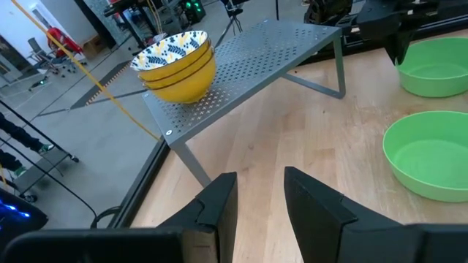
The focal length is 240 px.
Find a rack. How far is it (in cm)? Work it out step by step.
Pixel: (255, 66)
Endpoints: (167, 144), (340, 32)
Apparent size = sqrt((340 - 167)^2 + (144 - 32)^2) = 206 px
Actual size ≈ 30.9 cm
Depth = focal length * actual size / apparent size = 240 * 30.9 / 206 = 36.0 cm
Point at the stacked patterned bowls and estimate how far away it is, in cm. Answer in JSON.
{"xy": [175, 62], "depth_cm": 29.4}
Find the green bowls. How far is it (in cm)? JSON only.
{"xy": [428, 153], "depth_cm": 30.5}
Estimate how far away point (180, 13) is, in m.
3.735
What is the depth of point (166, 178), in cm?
47.7
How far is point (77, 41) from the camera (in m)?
4.450
